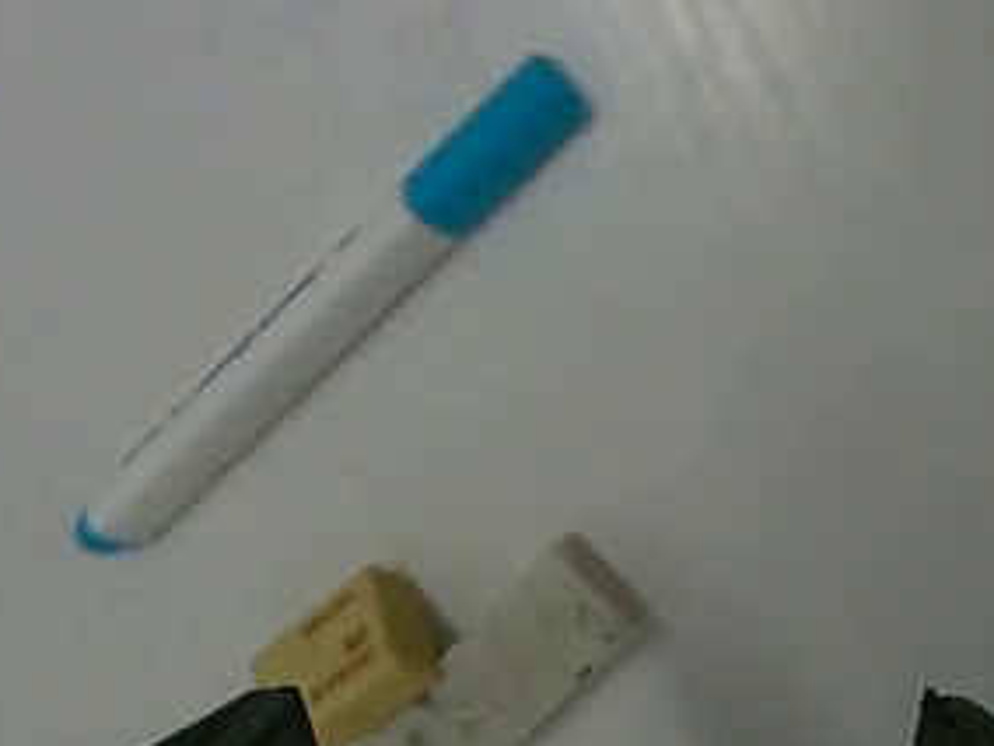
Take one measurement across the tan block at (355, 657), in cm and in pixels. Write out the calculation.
Physical size ≈ 2.4 cm
Edge pixels: (315, 606), (400, 713)
Size in pixels = √((400 - 315)² + (713 - 606)²) = 137 px
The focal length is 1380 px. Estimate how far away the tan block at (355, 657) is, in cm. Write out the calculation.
Distance from the camera = focal length · physical size / size in pixels = 1380 · 2.4 / 137 = 24.2 cm
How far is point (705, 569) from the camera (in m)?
0.234
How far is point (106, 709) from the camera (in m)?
0.272
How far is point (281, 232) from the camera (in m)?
0.231
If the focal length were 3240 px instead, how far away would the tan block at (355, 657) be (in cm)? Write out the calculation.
Distance from the camera = focal length · physical size / size in pixels = 3240 · 2.4 / 137 = 56.8 cm
